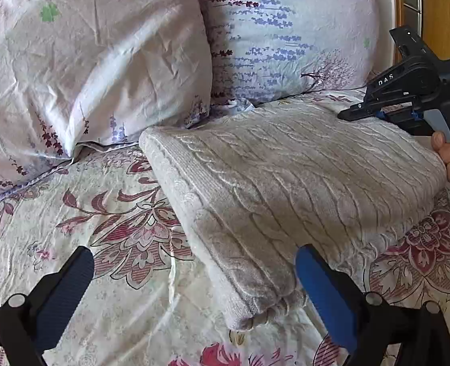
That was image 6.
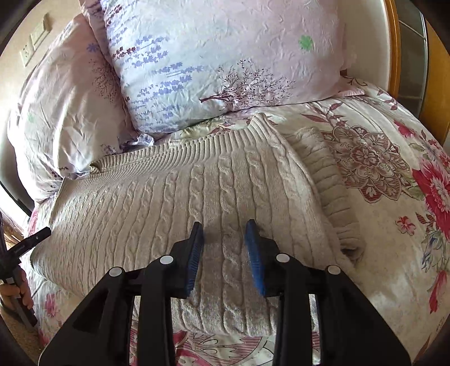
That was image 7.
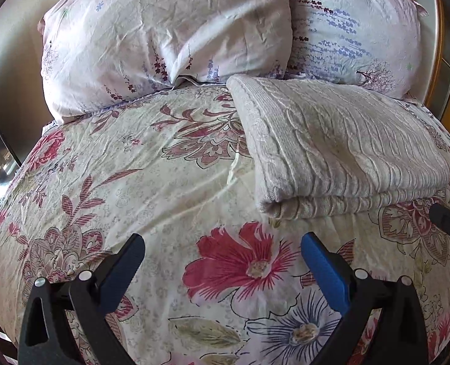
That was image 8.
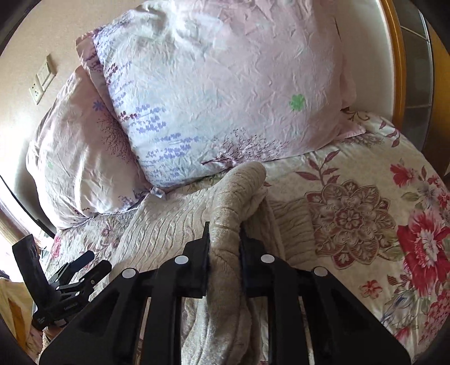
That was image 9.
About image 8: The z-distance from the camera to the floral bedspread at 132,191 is 6.2 inches.
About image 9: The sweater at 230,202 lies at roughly 4.7 inches from the camera.
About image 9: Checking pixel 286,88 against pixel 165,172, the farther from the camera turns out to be pixel 165,172.
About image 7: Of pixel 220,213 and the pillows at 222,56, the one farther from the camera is the pillows at 222,56.
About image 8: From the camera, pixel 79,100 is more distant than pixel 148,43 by 1.4 inches.
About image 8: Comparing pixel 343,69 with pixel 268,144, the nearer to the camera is pixel 268,144.
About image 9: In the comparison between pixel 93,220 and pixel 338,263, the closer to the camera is pixel 338,263.
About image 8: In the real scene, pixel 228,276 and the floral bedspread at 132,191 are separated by 4.4 inches, point to point.
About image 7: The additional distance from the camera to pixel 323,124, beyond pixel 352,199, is 3.1 inches.
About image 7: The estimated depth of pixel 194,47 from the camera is 6.7 inches.
